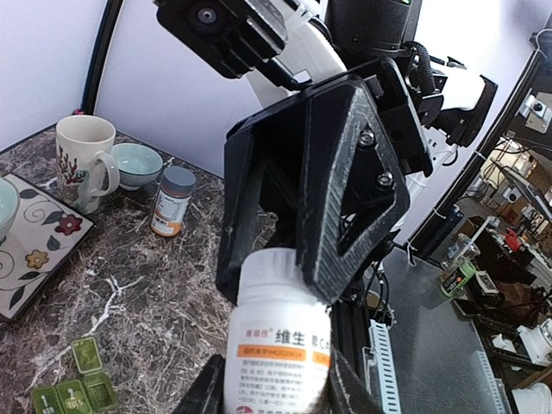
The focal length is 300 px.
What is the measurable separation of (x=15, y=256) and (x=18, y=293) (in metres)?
0.063

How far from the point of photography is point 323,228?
0.278ft

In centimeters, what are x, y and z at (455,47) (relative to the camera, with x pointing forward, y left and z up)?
(52.9, -44.0, 37.9)

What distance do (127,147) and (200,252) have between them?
10.12 inches

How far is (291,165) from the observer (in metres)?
0.150

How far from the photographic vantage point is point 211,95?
2.191 feet

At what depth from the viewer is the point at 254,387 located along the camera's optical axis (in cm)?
6.6

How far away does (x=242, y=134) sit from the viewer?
0.451ft

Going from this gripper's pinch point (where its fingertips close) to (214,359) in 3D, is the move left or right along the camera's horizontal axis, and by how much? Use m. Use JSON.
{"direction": "left", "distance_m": 0.020}

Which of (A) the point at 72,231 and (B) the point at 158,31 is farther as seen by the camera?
(B) the point at 158,31

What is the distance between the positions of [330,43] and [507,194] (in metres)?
0.935

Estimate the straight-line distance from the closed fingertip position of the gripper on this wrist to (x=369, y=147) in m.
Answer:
0.088

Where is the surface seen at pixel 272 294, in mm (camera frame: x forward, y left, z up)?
(83, -1, -25)

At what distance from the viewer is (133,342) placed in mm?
304

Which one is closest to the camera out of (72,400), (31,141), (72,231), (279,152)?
(279,152)

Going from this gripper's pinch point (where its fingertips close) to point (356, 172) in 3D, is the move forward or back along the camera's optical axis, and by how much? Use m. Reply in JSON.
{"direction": "forward", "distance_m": 0.027}

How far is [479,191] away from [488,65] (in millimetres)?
348

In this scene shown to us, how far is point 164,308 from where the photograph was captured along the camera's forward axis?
1.192 feet

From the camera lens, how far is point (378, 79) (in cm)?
11.7

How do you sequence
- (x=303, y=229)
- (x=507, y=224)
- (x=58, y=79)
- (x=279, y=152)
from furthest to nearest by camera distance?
(x=507, y=224) → (x=58, y=79) → (x=279, y=152) → (x=303, y=229)

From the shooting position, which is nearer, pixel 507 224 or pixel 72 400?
pixel 72 400

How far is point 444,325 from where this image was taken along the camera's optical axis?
1.966 feet

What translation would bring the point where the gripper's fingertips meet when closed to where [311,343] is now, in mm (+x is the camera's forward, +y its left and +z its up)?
(-17, -9, 17)

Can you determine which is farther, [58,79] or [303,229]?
[58,79]

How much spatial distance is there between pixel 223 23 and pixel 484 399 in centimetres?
77.2

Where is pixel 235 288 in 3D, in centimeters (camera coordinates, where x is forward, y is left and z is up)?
(10.3, 1.2, -2.9)

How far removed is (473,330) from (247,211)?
0.844 m
